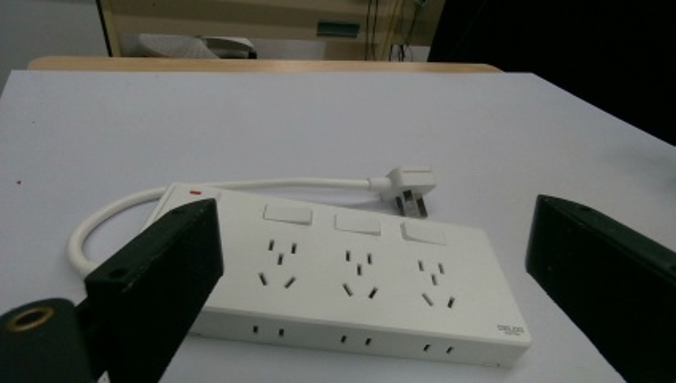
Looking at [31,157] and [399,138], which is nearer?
[31,157]

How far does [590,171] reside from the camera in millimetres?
400

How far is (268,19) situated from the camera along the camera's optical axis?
148.9cm

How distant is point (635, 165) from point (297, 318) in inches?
19.51

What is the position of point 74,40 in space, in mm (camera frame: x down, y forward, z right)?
(-513, 1165, -897)

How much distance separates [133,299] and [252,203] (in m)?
0.16

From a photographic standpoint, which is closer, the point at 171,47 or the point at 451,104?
the point at 451,104

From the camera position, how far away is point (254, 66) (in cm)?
50.2

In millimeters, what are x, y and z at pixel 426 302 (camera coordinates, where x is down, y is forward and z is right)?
(59, 185, 47)

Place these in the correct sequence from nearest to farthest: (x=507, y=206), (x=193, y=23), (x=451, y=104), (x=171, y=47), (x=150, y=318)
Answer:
(x=150, y=318)
(x=507, y=206)
(x=451, y=104)
(x=193, y=23)
(x=171, y=47)

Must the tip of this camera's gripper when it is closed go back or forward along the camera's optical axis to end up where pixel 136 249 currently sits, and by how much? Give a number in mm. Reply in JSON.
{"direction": "back", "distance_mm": 44}

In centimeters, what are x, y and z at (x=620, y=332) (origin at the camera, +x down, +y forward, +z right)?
(2.9, 7.0, 5.8)

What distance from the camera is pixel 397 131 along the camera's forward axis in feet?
1.26

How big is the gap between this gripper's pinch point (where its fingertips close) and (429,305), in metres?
0.10

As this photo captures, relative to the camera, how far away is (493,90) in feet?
1.86

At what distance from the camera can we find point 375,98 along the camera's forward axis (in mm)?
447

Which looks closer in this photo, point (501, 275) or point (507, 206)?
point (501, 275)

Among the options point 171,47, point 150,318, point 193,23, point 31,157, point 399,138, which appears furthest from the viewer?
point 171,47

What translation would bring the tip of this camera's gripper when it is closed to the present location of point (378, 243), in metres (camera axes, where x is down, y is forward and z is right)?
(0.024, 0.098, 0.015)

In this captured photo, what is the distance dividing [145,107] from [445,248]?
296 millimetres

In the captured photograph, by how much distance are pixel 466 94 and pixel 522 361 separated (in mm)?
418

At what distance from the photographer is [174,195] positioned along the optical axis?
209 mm

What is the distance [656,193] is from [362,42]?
1.57m

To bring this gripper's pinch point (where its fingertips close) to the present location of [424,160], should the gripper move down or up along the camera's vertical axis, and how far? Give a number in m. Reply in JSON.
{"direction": "up", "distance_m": 0.039}

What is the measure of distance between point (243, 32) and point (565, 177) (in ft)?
4.74

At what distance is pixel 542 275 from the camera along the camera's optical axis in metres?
0.09

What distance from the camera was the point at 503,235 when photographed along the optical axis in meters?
0.28
